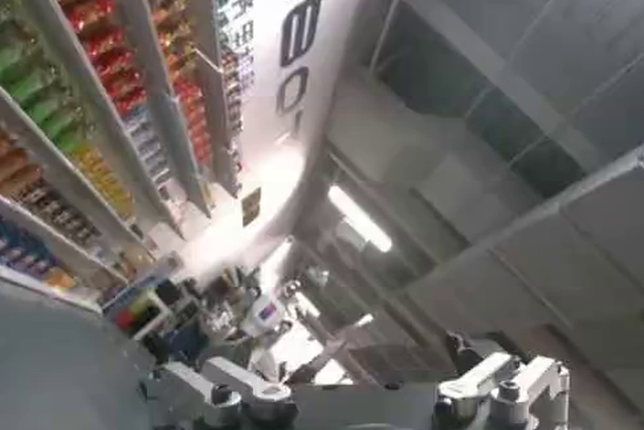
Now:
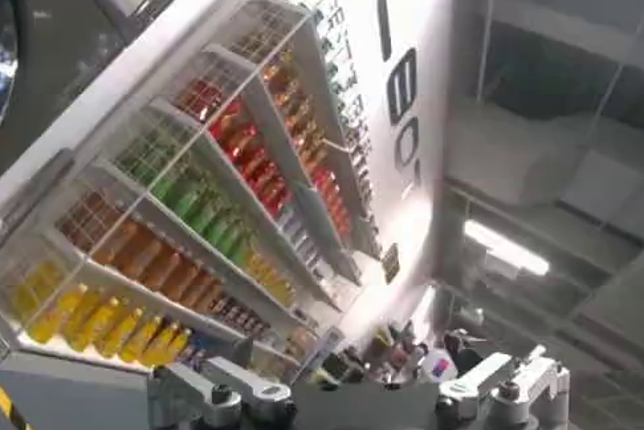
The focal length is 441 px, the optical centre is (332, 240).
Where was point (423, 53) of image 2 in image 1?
[328, 4]
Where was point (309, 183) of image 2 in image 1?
[170, 92]
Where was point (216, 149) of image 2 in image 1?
[55, 8]
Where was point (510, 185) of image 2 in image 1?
[378, 163]
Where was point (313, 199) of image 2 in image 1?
[172, 111]
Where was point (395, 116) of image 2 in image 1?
[286, 58]
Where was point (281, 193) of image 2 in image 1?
[135, 91]
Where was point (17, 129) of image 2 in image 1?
out of view
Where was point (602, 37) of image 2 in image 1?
[482, 52]
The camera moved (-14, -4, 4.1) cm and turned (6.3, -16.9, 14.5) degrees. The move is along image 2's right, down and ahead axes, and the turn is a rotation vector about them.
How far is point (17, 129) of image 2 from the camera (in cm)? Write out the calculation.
In image 1: out of view, so can't triangulate
Depth by eye ~ 68.9 cm
